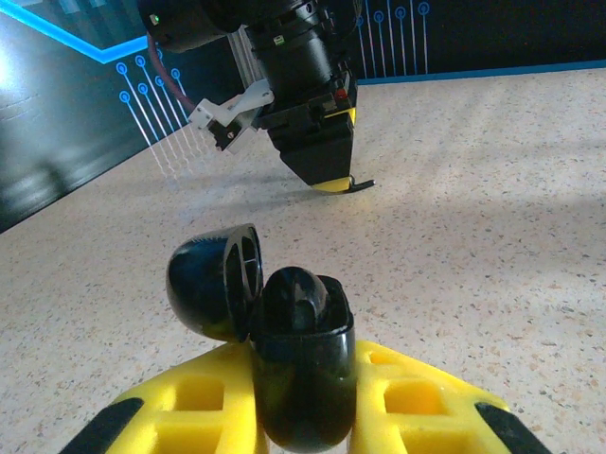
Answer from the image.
Query: How far is the point at (473, 92) beyond the glossy black plastic charging case located at (301, 379) as seen from the camera? Reply in plain English.
Result: Around 40.7 centimetres, I think.
Query: When you look at this photo, can you tell me which of the two, the point at (491, 189) or the point at (50, 248), is positioned farther away from the camera that took it? Reply in plain English.
Result: The point at (50, 248) is further.
Query: I want the one farther from the camera, the point at (411, 91) or the point at (390, 178). Reply in plain English.
Result: That would be the point at (411, 91).
Query: I want to know how far the point at (62, 156) is from the camera. Reply in plain English.
Result: It's about 52.6 centimetres away.
Query: How far would I have to move to get from the glossy black plastic charging case located at (301, 379) to the point at (62, 156) in a straight line? Reply in plain English.
Result: roughly 59.2 centimetres
Query: How much distance separates the camera from the point at (284, 315)? Reply in plain English.
Result: It's about 6.7 centimetres away.
Query: How far is the point at (50, 248) to the point at (473, 92)? Reply in plain English.
Result: 54.1 centimetres
